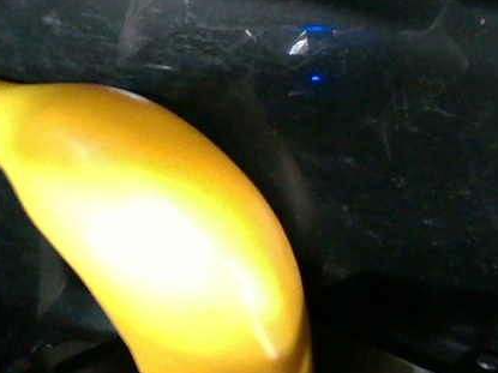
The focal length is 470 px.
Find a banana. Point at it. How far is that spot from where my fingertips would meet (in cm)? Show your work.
Where the fingertips would meet: at (267, 293), depth ~ 16.4 cm
Banana: at (173, 245), depth ~ 8.8 cm
Forward = object depth - fingertip depth = 8.8 - 16.4 = -7.6 cm
Right of the fingertips ~ -1.3 cm
Down from the fingertips ~ -3.8 cm
Distance = sqrt(forward**2 + right**2 + down**2) = sqrt((-7.6)**2 + (-1.3)**2 + (-3.8)**2) = 8.6 cm
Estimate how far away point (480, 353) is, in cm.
10.4
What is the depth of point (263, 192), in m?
0.118
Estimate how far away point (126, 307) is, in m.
0.089
